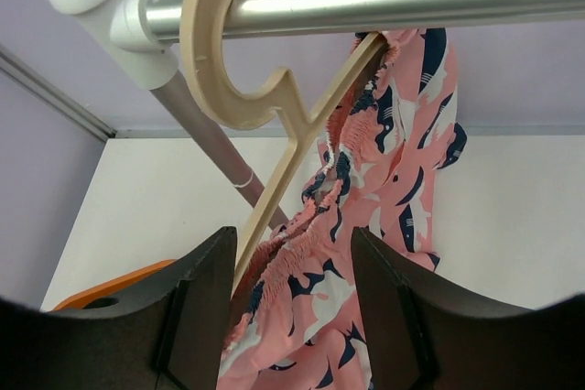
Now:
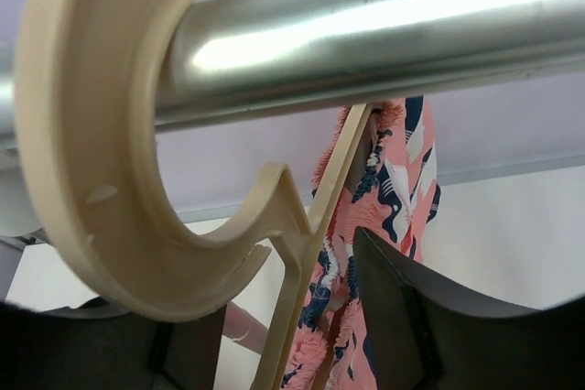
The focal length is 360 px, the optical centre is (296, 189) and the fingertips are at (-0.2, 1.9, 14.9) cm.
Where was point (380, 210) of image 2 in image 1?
[374, 126]
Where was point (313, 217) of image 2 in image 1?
[313, 113]
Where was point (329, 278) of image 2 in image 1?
[326, 167]
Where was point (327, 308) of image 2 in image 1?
[322, 187]
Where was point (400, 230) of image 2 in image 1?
[388, 145]
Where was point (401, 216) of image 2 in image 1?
[391, 135]
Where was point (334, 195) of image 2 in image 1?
[331, 103]
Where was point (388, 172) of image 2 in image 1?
[392, 102]
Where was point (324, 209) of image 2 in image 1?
[320, 110]
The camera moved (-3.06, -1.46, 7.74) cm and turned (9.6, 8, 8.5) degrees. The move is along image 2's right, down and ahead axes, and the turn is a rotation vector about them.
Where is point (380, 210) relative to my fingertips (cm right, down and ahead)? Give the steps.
In image 1: (374, 126)
Lens distortion: small
Corrected for the turn = (374, 126) rotated by (-9.6, -8, -8.5) degrees = (316, 181)
Parallax in x = 316 − 380 = -64 px
Pixels from centre = 316 − 296 = 20 px
Depth = (focal length × move right − pixels from centre × move ahead) ÷ parallax = (360 × (-3.06) − 20 × 7.74) ÷ (-64) = (-1101.6 − 154.8) ÷ (-64) = -1256.4 ÷ (-64) = 19.6 cm
Right of the camera = (x − centre x) × depth ÷ focal length = (380 − 296) × 19.6 ÷ 360 = 4.6 cm
Down from the camera = (y − centre y) × depth ÷ focal length = (210 − 189) × 19.6 ÷ 360 = 1.1 cm
Offset = (right, down, depth) − fingertips = (4.6, 1.1, 19.6) − (-0.2, 1.9, 14.9) = (4.8, -0.8, 4.7) cm
Between the fingers? no
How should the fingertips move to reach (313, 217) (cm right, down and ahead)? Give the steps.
In image 1: (313, 113)
Lens distortion: small
Corrected for the turn = (313, 113) rotated by (-9.6, -8, -8.5) degrees = (256, 176)
Parallax in x = 256 − 313 = -57 px
Pixels from centre = 256 − 296 = -40 px
Depth = (focal length × move right − pixels from centre × move ahead) ÷ parallax = (360 × (-3.06) − (-40) × 7.74) ÷ (-57) = (-1101.6 − (-309.6)) ÷ (-57) = -792 ÷ (-57) = 13.9 cm
Right of the camera = (x − centre x) × depth ÷ focal length = (313 − 296) × 13.9 ÷ 360 = 0.7 cm
Down from the camera = (y − centre y) × depth ÷ focal length = (217 − 189) × 13.9 ÷ 360 = 1.1 cm
Offset = (right, down, depth) − fingertips = (0.7, 1.1, 13.9) − (-0.2, 1.9, 14.9) = (0.9, -0.8, -1.0) cm
Between the fingers? maybe
